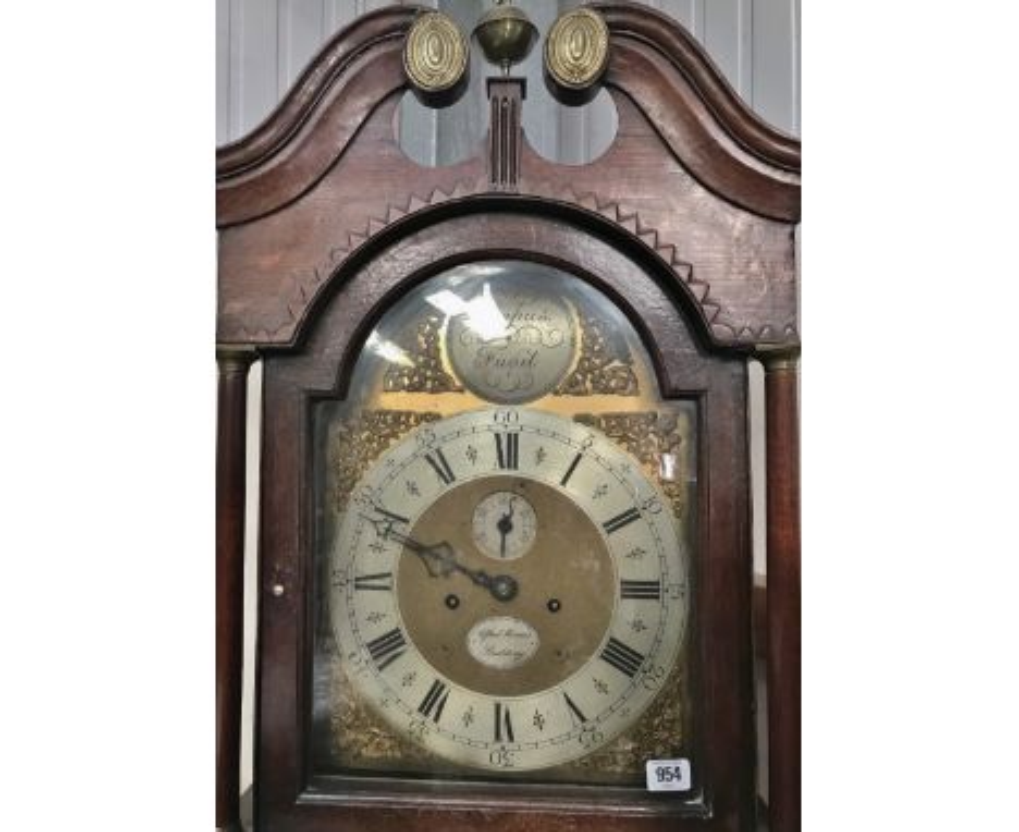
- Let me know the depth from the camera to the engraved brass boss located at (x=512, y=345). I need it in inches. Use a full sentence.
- From the lens, the engraved brass boss located at (x=512, y=345) is about 44.6 in away.
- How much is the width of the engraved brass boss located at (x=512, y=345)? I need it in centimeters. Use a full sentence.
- The breadth of the engraved brass boss located at (x=512, y=345) is about 10.4 cm.
